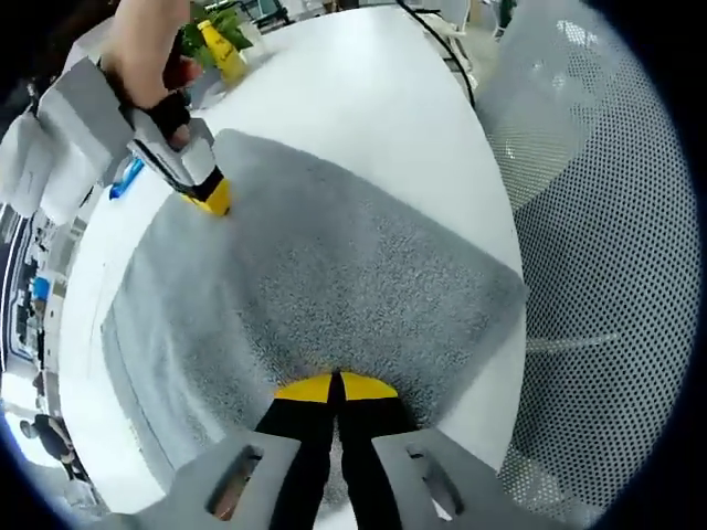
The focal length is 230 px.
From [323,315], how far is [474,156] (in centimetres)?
17.1

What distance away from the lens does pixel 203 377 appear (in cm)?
12.7

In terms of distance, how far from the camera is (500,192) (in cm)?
14.0

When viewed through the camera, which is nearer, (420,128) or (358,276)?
(358,276)

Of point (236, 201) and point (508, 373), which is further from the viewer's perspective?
point (236, 201)

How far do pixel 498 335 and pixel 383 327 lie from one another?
0.220 ft

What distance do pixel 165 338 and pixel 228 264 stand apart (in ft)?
0.30

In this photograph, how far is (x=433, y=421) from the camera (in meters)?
0.10

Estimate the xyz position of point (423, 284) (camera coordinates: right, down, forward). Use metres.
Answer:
(0.043, 0.009, 0.123)

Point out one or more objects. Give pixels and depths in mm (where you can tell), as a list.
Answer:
- mesh chair [597,275]
- white table [366,99]: 214 mm

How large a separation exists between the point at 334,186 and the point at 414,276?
0.09 m

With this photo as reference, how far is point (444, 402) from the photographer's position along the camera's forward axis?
0.10 metres

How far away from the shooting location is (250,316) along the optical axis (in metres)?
0.14

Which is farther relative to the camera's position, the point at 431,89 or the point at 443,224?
the point at 431,89

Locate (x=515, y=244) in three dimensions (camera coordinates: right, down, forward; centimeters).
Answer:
(11.4, -1.6, 12.5)

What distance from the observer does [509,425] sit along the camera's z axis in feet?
0.29

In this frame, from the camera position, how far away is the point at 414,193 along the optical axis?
0.507 ft

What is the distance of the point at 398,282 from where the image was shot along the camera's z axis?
127 millimetres
